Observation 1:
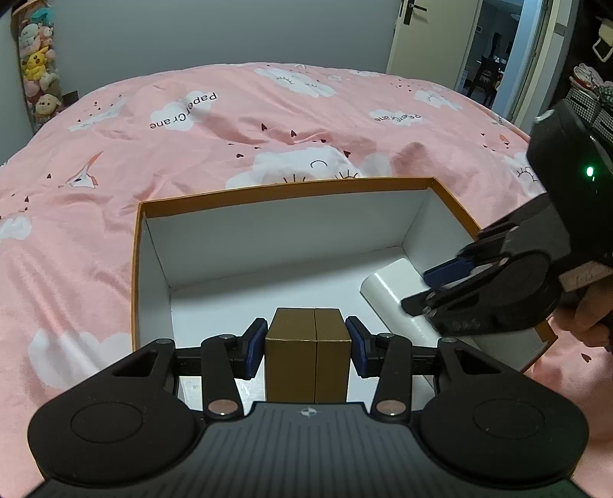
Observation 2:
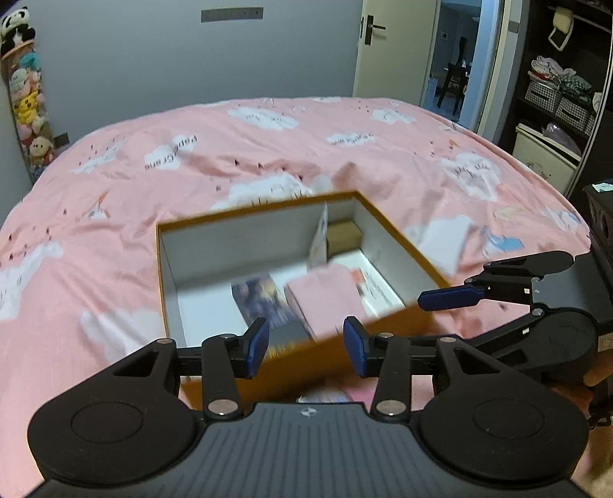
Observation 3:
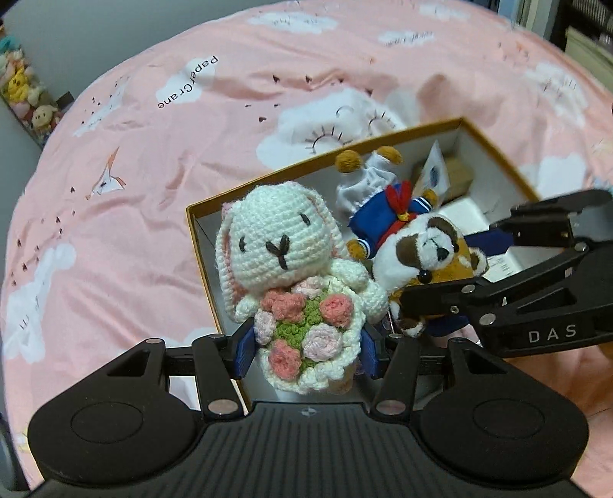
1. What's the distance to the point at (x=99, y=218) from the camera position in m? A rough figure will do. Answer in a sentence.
In camera coordinates, the point at (x=99, y=218) has a depth of 0.33 meters.
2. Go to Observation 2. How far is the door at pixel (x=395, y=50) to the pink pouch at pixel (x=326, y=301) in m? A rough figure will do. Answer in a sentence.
The door at pixel (x=395, y=50) and the pink pouch at pixel (x=326, y=301) are 2.40 meters apart.
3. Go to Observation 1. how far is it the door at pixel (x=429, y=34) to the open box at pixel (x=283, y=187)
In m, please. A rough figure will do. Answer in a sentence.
The 3D distance between the door at pixel (x=429, y=34) and the open box at pixel (x=283, y=187) comes to 2.30 meters.
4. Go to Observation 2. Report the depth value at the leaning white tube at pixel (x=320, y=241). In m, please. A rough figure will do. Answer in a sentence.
The leaning white tube at pixel (x=320, y=241) appears at a camera distance of 0.39 meters.
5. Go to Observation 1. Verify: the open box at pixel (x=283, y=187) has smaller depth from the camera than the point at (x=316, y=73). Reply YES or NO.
YES.
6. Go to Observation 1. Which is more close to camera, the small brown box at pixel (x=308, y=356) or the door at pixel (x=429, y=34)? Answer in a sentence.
Of the small brown box at pixel (x=308, y=356) and the door at pixel (x=429, y=34), the lower depth value goes to the small brown box.
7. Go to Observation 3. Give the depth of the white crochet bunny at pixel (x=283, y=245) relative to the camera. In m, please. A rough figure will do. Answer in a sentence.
From the look of it, the white crochet bunny at pixel (x=283, y=245) is 0.13 meters from the camera.
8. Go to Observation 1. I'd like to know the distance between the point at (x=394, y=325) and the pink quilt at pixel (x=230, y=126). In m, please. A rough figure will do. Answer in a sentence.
A straight line from the point at (x=394, y=325) to the pink quilt at pixel (x=230, y=126) would be 0.46 meters long.
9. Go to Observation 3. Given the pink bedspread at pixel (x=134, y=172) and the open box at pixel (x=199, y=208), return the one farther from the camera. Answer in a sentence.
Between the pink bedspread at pixel (x=134, y=172) and the open box at pixel (x=199, y=208), the one lying at greater depth is the pink bedspread.
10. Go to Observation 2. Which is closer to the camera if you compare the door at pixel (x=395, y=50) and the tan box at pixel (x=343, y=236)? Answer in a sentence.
The nearer to the camera, of the door at pixel (x=395, y=50) and the tan box at pixel (x=343, y=236), is the tan box.
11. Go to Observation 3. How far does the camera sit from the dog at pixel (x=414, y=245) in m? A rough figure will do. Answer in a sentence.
The dog at pixel (x=414, y=245) has a depth from the camera of 0.15 meters.
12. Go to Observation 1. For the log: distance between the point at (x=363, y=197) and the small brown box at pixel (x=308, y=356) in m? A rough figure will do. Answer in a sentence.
Measured in 3D, the distance from the point at (x=363, y=197) to the small brown box at pixel (x=308, y=356) is 0.19 meters.
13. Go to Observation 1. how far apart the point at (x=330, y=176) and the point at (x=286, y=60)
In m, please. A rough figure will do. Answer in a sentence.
The direct distance between the point at (x=330, y=176) and the point at (x=286, y=60) works out to 1.72 meters.
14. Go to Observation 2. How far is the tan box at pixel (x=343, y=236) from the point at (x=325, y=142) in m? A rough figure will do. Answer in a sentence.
Measured in 3D, the distance from the tan box at pixel (x=343, y=236) to the point at (x=325, y=142) is 0.49 meters.
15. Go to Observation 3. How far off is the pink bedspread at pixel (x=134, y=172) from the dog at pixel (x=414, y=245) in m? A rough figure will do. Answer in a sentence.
As the crow flies, the dog at pixel (x=414, y=245) to the pink bedspread at pixel (x=134, y=172) is 0.42 meters.
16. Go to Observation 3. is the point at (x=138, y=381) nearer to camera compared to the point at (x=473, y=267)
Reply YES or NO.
YES.
